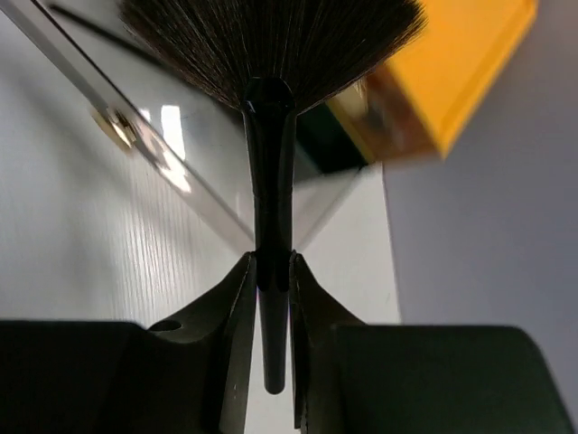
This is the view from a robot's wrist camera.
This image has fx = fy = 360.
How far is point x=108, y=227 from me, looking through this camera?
Roughly 35.1 centimeters.

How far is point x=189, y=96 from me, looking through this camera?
Roughly 39.8 centimeters.

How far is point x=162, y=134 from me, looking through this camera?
Roughly 38.1 centimeters.

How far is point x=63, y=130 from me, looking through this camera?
Roughly 33.5 centimeters.

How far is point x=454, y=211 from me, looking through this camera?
Roughly 45.6 centimeters.

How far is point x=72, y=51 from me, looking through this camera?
Roughly 34.2 centimeters.

